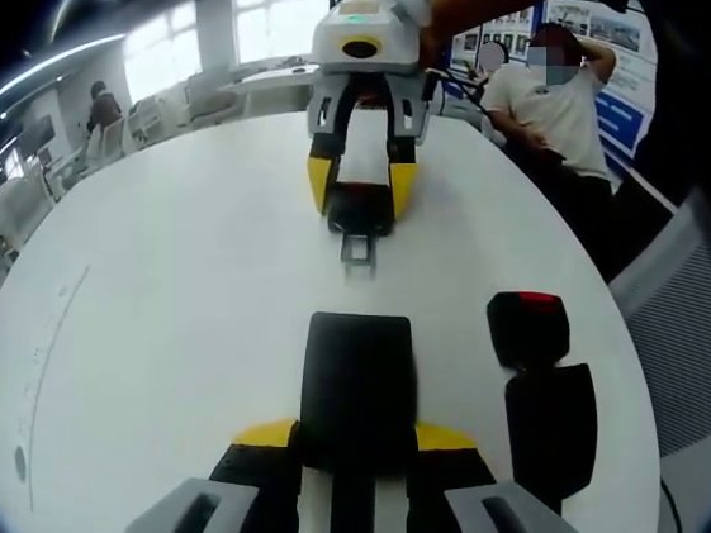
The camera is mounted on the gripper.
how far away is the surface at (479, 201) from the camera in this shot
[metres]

0.264 m

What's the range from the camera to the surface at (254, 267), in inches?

7.5 in

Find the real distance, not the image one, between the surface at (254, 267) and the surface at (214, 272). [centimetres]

3.3 cm

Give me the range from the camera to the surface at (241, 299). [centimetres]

17.0 cm

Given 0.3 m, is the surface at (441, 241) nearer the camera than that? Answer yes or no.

Yes

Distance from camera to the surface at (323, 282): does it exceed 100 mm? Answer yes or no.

Yes

